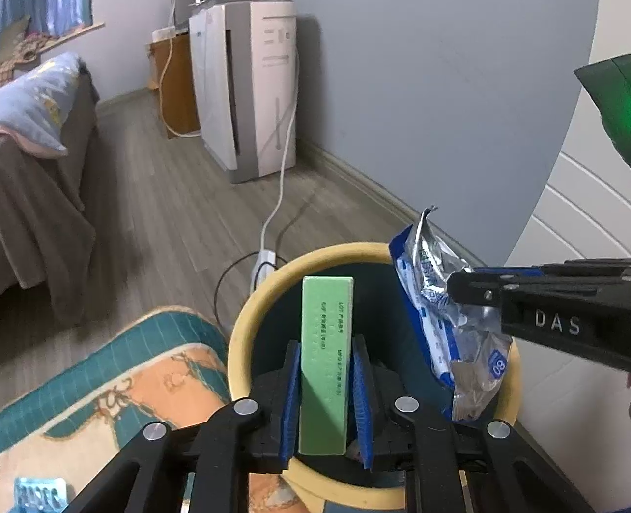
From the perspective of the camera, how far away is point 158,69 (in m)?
1.048

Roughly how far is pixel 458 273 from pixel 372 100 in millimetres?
650

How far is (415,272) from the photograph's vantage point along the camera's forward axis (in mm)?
195

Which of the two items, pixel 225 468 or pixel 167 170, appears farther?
pixel 167 170

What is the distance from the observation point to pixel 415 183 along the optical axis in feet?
2.217

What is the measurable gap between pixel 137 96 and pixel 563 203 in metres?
3.239

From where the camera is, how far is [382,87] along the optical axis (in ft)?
2.060

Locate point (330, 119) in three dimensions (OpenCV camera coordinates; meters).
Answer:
(0.042, -0.414, 0.846)

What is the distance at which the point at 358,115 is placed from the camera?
0.741 metres

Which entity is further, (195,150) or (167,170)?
(195,150)

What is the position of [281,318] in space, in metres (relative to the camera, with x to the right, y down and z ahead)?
(-0.034, 0.062, 0.297)

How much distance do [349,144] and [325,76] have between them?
22.4 cm

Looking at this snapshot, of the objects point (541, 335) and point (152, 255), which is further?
point (152, 255)

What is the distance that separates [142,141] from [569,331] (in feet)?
5.539

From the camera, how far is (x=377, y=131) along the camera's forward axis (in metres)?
0.708

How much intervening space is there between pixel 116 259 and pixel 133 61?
2.597m

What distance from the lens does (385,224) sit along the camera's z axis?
2.603ft

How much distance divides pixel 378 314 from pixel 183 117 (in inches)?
53.83

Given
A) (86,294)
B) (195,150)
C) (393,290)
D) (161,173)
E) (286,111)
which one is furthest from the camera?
(195,150)

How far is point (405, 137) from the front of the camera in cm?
64.2

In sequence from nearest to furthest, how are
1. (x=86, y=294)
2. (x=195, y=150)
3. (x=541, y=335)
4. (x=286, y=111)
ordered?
(x=541, y=335)
(x=86, y=294)
(x=286, y=111)
(x=195, y=150)

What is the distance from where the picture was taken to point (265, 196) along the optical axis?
883 millimetres

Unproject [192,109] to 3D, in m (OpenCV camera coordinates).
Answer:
(-0.597, -0.714, 1.253)
